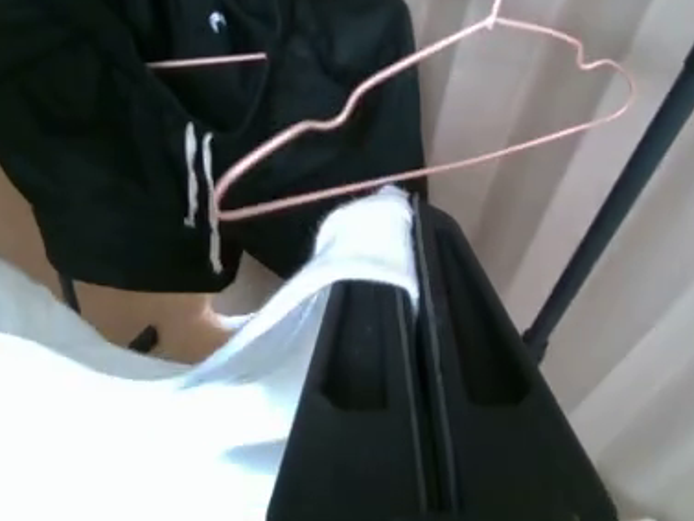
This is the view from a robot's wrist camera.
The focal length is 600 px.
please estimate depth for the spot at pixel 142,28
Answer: 57.8 cm.
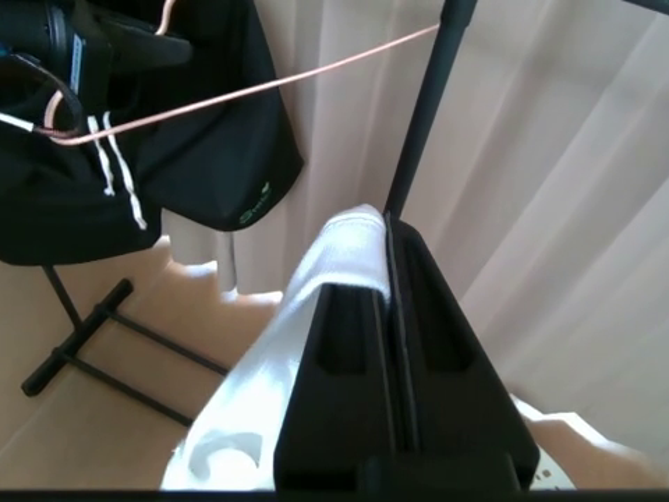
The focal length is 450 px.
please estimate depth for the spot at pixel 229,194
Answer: 70.4 cm.
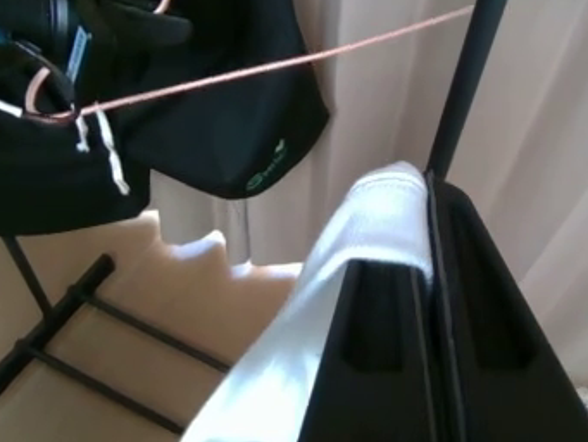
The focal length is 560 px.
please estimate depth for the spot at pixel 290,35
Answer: 69.2 cm.
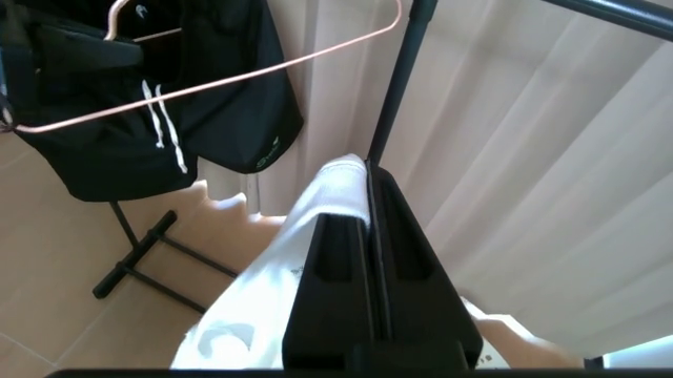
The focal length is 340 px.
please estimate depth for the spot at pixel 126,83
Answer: 53.3 cm.
